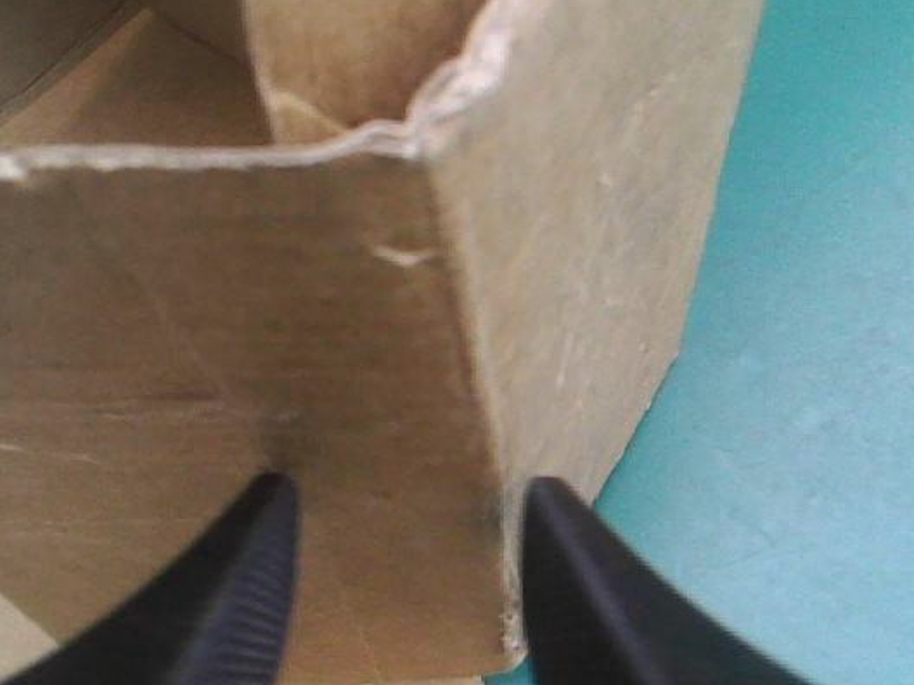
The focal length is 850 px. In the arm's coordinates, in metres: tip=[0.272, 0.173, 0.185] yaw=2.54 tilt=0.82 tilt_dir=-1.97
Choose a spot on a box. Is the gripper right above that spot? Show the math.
Box: at (341, 213)
Spot straight below the gripper: (437, 565)
Offset right in the picture: about 0.004 m
Offset up in the picture: about 0.021 m
Picture right, in the arm's axes = (cos(yaw), sin(yaw)) = (cos(2.54), sin(2.54)) = (-0.824, 0.566)
Picture up, in the arm's axes = (-sin(yaw), cos(yaw)) = (-0.566, -0.824)
Move = offset right * picture right + offset up * picture up = 0.004 * (-0.824, 0.566) + 0.021 * (-0.566, -0.824) = (-0.015, -0.015) m
Goal = tip + move = (0.272, 0.173) + (-0.015, -0.015) = (0.257, 0.158) m
Length of the move = sqrt((-0.015)^2 + (-0.015)^2) = 0.021 m
Lined up (within 0.02 m)? 0.021 >= 0.02, so no
